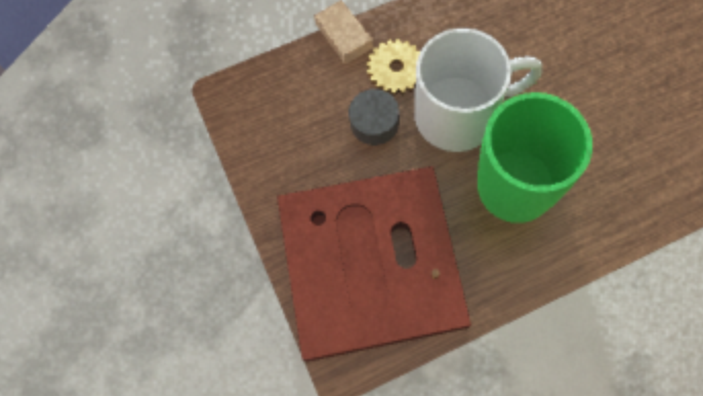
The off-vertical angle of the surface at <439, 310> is 90°.
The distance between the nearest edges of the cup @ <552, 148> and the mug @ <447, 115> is 10 millimeters.
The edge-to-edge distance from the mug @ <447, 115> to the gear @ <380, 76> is 6 millimeters.
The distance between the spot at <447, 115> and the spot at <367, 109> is 87 millimeters.
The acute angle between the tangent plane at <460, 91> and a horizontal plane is 1°.
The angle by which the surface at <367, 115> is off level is 0°.
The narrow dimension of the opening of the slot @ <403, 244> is 18 millimeters.
